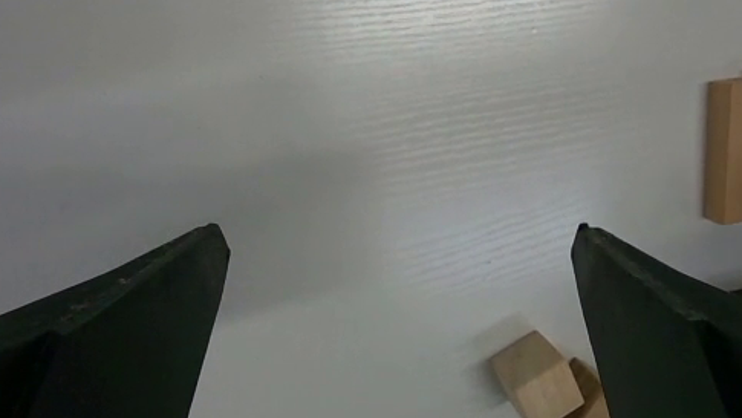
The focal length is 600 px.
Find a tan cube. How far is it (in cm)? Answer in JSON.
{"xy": [534, 374], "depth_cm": 28.3}
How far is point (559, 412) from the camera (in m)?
0.29
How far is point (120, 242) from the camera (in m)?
0.24
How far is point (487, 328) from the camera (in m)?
0.30
